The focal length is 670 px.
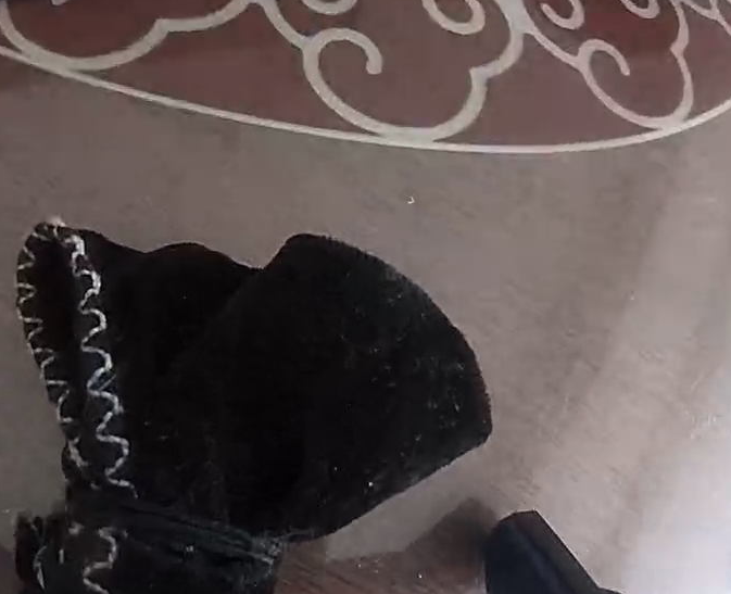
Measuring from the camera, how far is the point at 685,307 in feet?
0.45

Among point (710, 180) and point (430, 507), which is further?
point (710, 180)

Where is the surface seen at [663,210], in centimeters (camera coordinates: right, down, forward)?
(6.7, -1.9, 13.8)

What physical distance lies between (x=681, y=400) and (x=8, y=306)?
0.442 ft

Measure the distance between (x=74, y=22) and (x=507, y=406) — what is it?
110mm

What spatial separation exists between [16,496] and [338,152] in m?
0.08

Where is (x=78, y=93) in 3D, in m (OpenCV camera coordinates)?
(-0.052, -0.039, 0.112)

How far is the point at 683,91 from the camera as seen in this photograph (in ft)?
0.48

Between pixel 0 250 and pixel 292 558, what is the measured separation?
7.5 centimetres

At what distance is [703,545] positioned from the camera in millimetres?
129

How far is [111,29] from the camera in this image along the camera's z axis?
11.6cm

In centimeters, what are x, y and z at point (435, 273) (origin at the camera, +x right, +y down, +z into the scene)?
(1.3, -0.4, 12.2)

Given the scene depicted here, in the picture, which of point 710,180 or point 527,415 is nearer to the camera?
point 527,415

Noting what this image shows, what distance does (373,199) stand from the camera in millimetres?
122

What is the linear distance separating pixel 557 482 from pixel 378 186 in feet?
0.21

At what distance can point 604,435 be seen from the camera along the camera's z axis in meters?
0.13

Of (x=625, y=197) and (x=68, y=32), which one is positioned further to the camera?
(x=625, y=197)

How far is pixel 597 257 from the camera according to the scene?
13.1 centimetres

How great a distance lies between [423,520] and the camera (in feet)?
0.38

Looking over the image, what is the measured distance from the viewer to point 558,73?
137mm
